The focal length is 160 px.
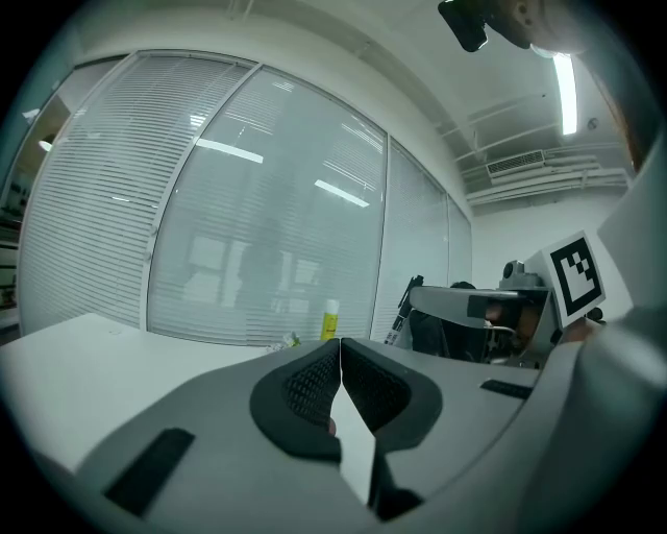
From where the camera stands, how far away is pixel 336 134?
79.5cm

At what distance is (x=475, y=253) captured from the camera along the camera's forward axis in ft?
6.85

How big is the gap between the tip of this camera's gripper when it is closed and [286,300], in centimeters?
59.4

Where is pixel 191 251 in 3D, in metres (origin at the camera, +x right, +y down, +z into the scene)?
(-0.533, -0.049, 0.461)

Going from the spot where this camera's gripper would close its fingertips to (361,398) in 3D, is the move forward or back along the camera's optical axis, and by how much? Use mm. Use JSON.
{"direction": "back", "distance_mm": 31}

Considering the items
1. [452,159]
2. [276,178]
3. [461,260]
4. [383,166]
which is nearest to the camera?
[276,178]

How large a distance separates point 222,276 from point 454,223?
7.661 ft

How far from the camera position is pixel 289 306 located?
657 millimetres

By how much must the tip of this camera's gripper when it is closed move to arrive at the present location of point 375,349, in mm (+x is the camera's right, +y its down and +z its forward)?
(16, -3, -25)

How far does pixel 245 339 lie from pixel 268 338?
0.10 m

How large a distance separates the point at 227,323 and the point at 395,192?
126.1 centimetres

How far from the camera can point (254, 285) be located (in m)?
0.59

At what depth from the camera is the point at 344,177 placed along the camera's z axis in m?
0.82

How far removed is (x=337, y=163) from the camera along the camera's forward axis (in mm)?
794

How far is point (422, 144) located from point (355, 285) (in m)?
1.81

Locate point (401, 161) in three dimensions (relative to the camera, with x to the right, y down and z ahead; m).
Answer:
(0.561, -0.885, 1.137)

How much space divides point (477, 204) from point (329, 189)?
305.9 cm

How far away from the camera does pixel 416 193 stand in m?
1.21

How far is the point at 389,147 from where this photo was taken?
1.03m

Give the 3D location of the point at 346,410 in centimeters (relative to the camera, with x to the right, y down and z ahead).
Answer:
(4.0, 53.2, 45.4)

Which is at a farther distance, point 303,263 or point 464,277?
point 464,277

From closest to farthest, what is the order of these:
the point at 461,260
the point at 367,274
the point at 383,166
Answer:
the point at 367,274, the point at 383,166, the point at 461,260

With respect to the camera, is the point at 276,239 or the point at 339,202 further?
the point at 339,202

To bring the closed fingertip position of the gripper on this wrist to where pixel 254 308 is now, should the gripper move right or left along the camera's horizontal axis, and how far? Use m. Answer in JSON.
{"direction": "left", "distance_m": 0.334}

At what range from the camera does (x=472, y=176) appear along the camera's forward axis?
2.06m

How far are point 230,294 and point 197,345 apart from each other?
233mm

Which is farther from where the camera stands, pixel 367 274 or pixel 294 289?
pixel 367 274
